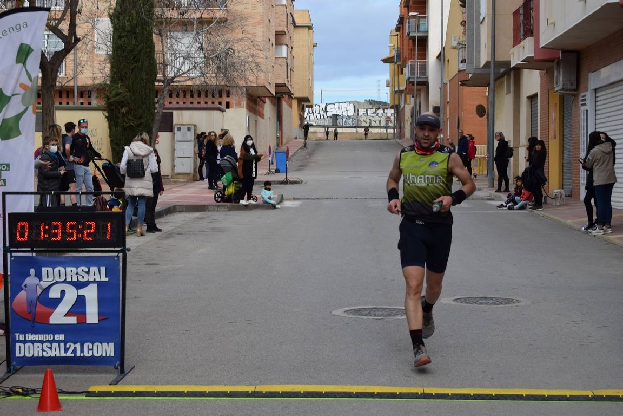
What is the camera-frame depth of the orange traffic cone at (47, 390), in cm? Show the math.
Edges: (49, 368), (49, 411)
Real span parallel to the image plane ≈ 26.0 cm
Apparent span = 411 − 368 = 43 px
Focal length ≈ 880 px
Distance from the camera = focal length × real span ÷ apparent span = 880 × 26.0 ÷ 43 = 532.1 cm
